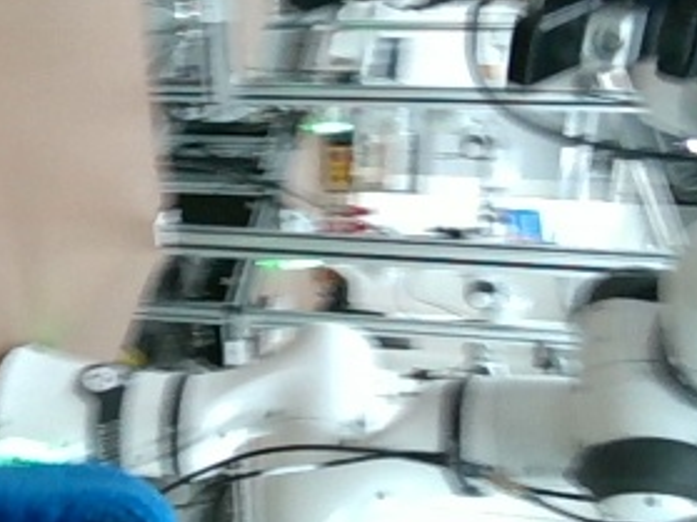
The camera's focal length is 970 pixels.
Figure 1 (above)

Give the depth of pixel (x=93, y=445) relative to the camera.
99.5 cm
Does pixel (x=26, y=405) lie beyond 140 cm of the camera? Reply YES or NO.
NO
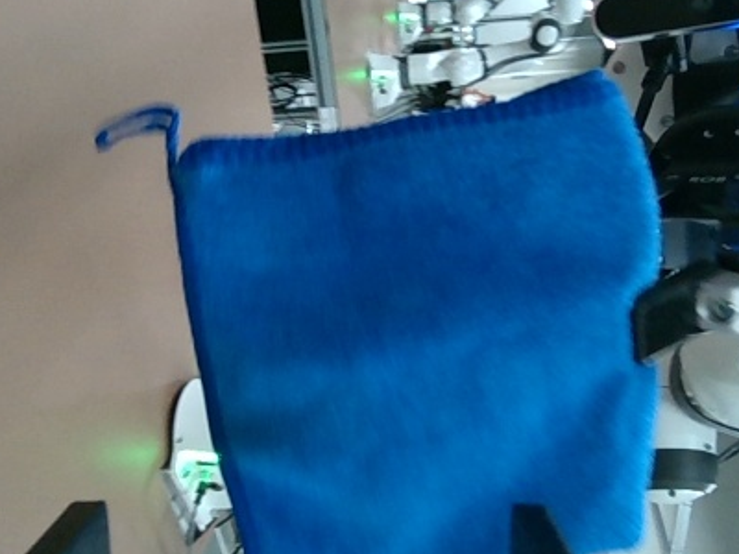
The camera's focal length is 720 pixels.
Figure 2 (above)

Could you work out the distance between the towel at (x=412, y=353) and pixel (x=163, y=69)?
85.4 cm
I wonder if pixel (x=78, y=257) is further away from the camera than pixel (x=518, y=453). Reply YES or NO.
YES
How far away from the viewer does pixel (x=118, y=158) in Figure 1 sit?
136.7 cm
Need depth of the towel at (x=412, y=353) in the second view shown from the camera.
25.6 cm
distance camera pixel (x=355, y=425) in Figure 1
100.4 cm
